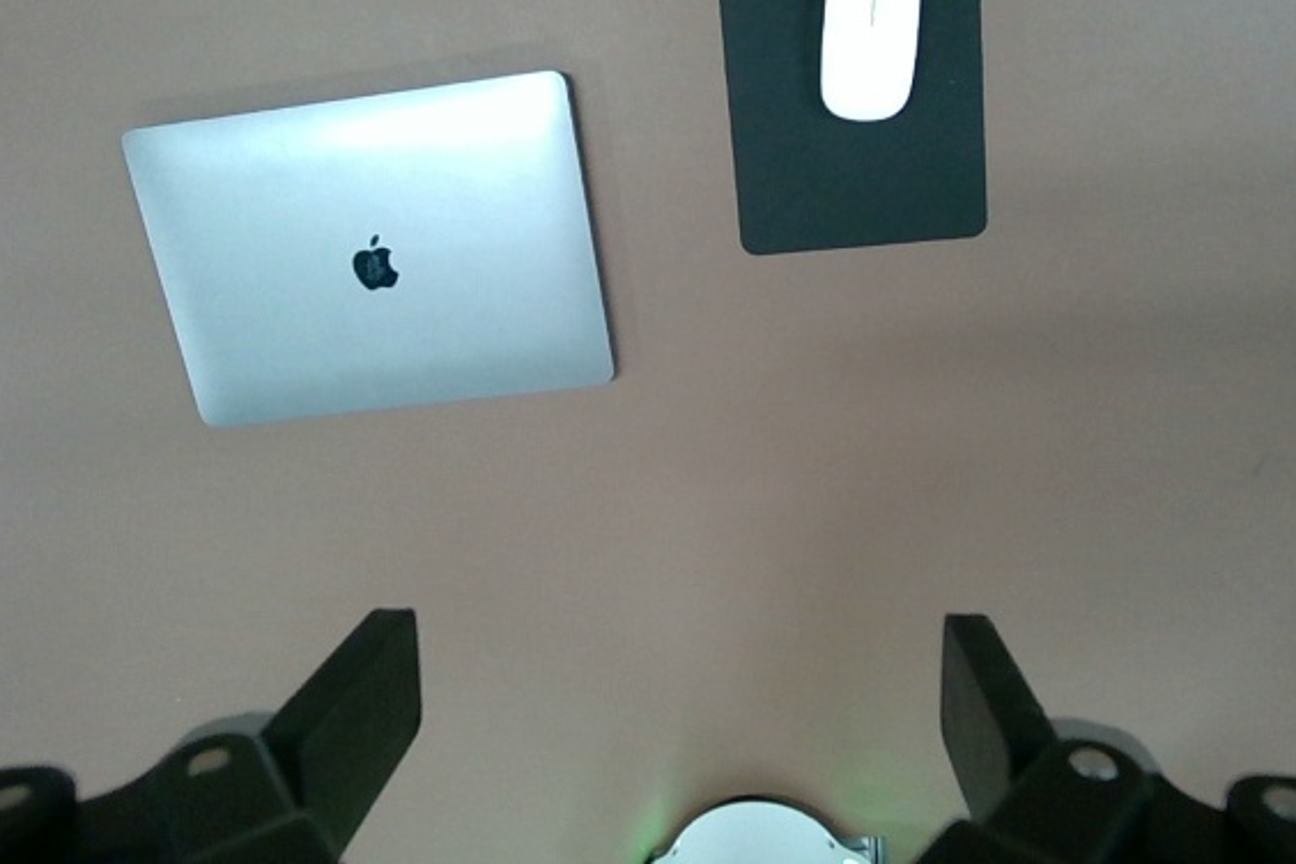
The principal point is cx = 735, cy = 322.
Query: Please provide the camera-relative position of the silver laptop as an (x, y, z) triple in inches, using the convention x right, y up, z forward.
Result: (-9.2, 1.9, 23.7)
